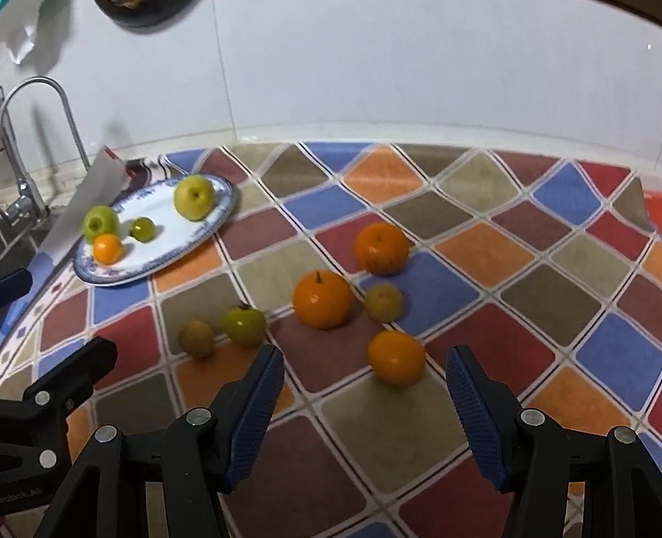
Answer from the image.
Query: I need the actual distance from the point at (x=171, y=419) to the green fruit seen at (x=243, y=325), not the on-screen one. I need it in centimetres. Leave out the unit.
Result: 8.3
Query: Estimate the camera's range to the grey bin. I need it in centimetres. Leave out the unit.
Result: not found
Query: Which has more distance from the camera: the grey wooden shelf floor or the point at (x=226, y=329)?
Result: no grey wooden shelf floor in this image
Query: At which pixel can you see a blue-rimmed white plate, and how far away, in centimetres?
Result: (x=168, y=241), 33.7 cm
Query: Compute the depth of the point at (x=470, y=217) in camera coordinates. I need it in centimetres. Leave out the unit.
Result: 31.5
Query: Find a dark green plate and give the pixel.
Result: not in frame
